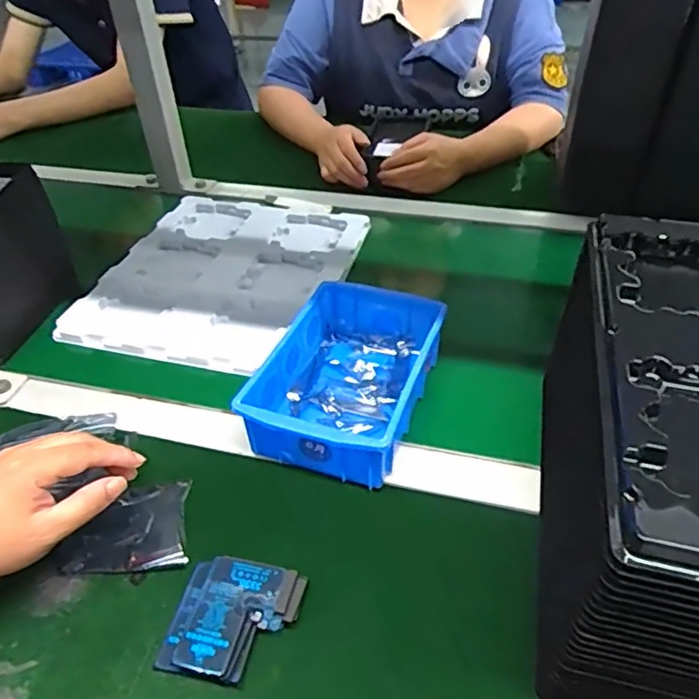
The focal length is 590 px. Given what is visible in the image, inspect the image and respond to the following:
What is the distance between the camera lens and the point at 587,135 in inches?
30.75

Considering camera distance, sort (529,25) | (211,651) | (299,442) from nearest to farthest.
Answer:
(211,651) → (299,442) → (529,25)

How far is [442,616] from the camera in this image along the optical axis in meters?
0.406

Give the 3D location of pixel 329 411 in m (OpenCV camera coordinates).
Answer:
(-0.019, 0.057, 0.548)

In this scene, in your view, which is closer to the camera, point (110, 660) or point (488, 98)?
point (110, 660)

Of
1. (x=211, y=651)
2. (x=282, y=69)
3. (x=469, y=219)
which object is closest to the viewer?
(x=211, y=651)

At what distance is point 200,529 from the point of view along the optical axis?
466mm

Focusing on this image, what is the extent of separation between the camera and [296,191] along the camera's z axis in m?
0.900

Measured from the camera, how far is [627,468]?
11.18 inches

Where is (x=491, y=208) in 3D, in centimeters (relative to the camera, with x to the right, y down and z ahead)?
(20.7, -20.6, 86.4)

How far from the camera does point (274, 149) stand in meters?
1.052

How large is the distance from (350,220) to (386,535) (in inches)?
18.91

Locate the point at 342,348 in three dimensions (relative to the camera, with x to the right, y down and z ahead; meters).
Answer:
(-0.007, -0.001, 0.627)

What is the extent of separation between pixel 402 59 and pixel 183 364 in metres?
0.724

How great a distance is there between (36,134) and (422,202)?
78.8 centimetres

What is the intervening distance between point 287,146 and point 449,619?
874 millimetres

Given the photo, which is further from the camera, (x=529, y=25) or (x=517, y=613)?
(x=529, y=25)

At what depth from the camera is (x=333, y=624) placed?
404 mm

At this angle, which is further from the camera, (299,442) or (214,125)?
(214,125)

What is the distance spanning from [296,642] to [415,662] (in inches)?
3.10

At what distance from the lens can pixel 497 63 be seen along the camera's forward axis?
1.005 meters

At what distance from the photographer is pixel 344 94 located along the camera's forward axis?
1.100 meters

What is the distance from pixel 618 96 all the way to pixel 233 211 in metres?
0.527
